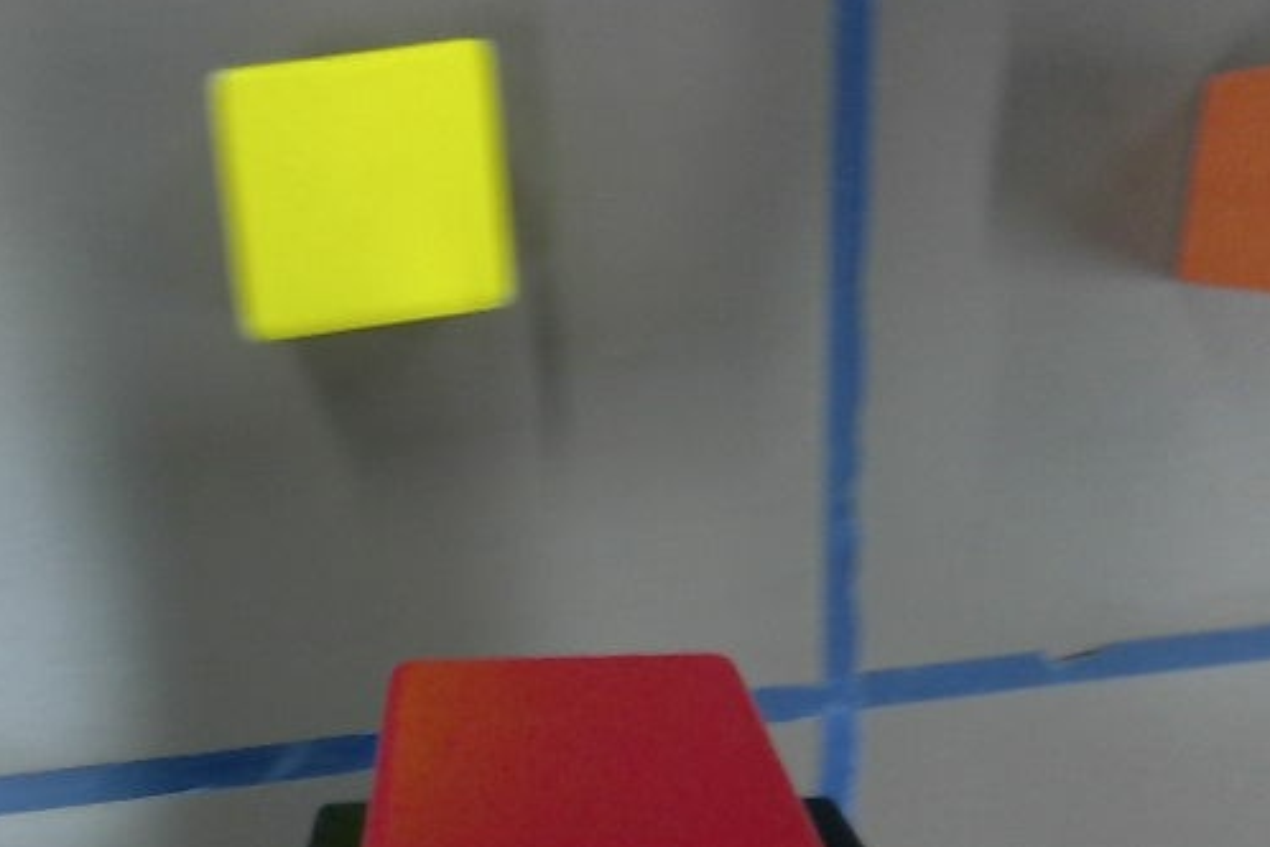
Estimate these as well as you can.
Question: How wide is the yellow cube at 363,169, so I know how far to open the claw? No need to be exact.
Answer: 55 millimetres

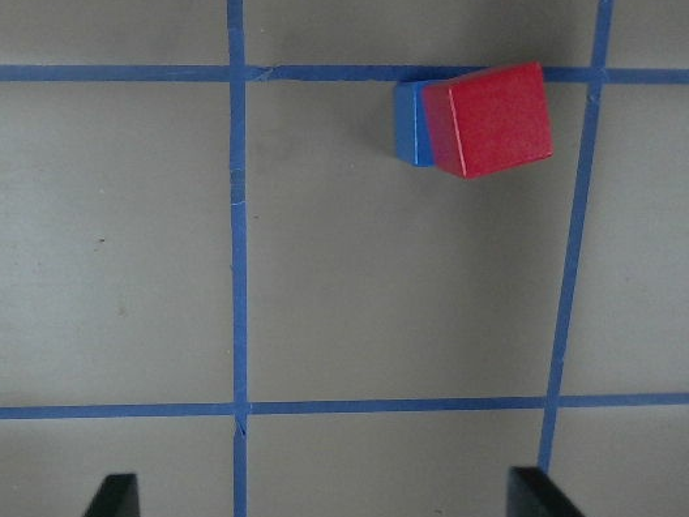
Question: How wide is the red block at 487,115, so I know how far to open the claw? No need to be exact.
Answer: 62 millimetres

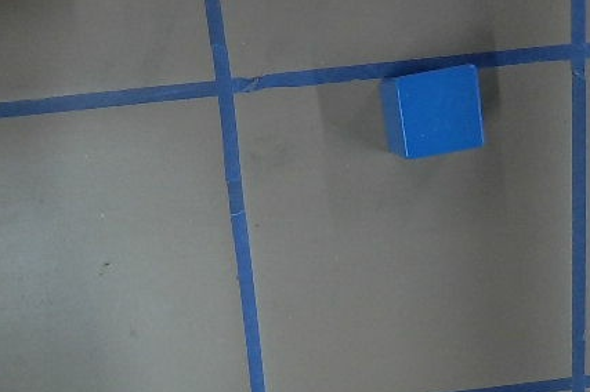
Question: How wide is the blue block at 430,106, so I know how far to open the claw? No need to be exact.
Answer: 57 millimetres

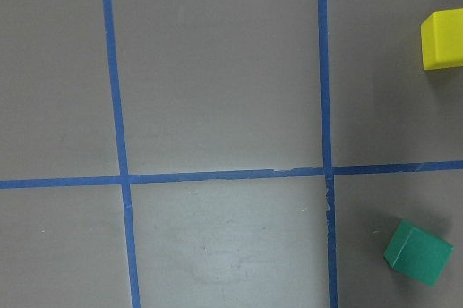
Question: How wide is the green cube at 416,252, so I know how far to open the claw? No need to be exact.
Answer: 61 millimetres

